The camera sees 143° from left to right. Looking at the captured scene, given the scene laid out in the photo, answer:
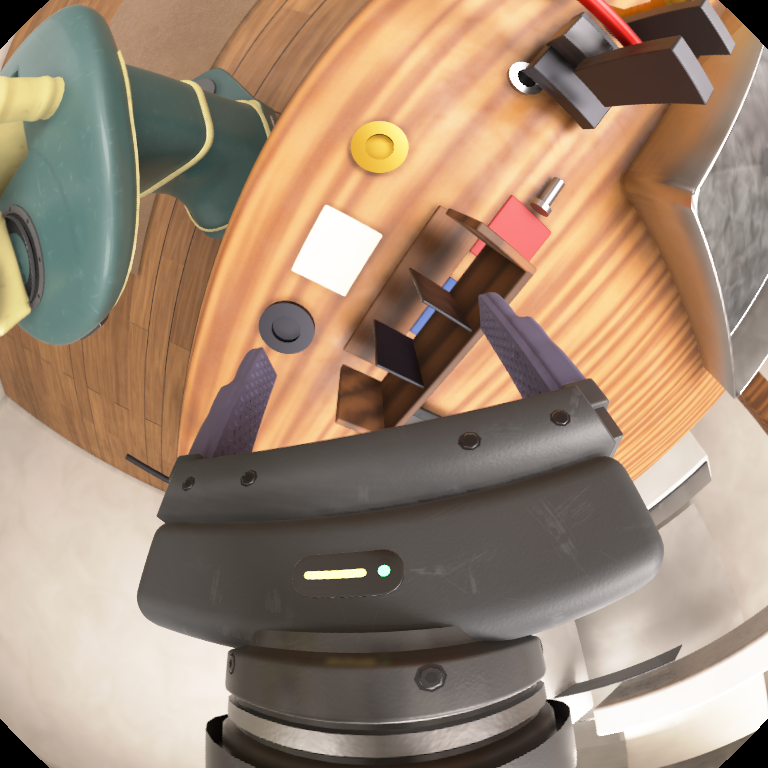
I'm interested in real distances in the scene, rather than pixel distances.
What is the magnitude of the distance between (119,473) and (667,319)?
140.49 inches

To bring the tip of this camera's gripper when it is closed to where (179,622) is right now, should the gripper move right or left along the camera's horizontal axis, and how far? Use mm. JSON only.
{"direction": "left", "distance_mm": 34}

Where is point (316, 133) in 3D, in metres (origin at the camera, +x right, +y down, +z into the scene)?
(-0.071, -0.264, 0.243)

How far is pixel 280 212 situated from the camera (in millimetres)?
296

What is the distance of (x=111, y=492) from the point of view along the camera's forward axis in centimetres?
187.2

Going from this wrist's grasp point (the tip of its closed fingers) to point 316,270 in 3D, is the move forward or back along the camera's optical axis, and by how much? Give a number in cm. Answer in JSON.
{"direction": "forward", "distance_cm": 18.8}

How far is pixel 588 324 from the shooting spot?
0.402 metres

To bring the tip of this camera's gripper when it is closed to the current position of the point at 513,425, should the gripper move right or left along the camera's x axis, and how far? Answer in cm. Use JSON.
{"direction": "right", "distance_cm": 3.4}

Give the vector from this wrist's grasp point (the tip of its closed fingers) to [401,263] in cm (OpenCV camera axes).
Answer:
(2.7, -11.4, 18.2)

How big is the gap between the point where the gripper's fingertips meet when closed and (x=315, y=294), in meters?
0.242

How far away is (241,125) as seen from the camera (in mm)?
524

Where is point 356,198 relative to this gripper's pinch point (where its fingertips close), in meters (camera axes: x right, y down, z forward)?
(-0.023, -0.179, 0.143)

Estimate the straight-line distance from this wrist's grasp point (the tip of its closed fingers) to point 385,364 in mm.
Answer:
122

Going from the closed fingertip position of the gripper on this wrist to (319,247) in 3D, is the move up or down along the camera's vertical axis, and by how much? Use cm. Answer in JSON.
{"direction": "up", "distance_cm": 13.2}

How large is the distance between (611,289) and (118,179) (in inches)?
24.49

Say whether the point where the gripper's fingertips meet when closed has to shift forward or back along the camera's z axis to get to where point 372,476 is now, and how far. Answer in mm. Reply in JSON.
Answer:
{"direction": "back", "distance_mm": 92}

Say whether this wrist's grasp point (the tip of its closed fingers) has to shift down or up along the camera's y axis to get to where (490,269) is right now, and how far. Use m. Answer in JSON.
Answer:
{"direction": "up", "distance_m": 0.081}

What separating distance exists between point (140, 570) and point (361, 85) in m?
3.040

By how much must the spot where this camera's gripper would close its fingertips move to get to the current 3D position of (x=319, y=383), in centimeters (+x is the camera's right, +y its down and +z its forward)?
(-8.9, 2.3, 29.8)

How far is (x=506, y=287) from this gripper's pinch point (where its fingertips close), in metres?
0.140
